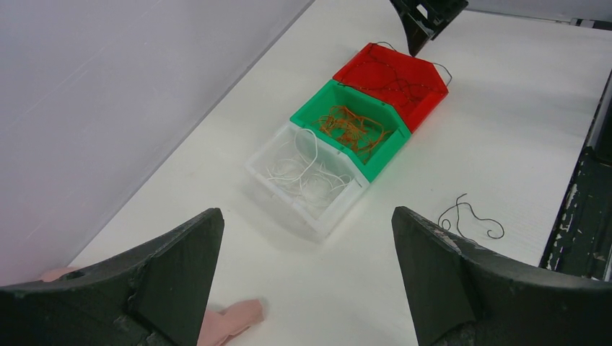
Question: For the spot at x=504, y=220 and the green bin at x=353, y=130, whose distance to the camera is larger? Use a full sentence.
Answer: As for the spot at x=504, y=220 and the green bin at x=353, y=130, the farther away is the green bin at x=353, y=130.

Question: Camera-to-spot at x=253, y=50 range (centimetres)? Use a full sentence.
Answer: The camera sees the spot at x=253, y=50 at a depth of 82.0 centimeters.

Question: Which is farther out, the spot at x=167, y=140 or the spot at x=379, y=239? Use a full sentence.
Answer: Of the spot at x=167, y=140 and the spot at x=379, y=239, the one sitting further away is the spot at x=167, y=140.

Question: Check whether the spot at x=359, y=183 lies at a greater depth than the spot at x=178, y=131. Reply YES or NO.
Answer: NO.

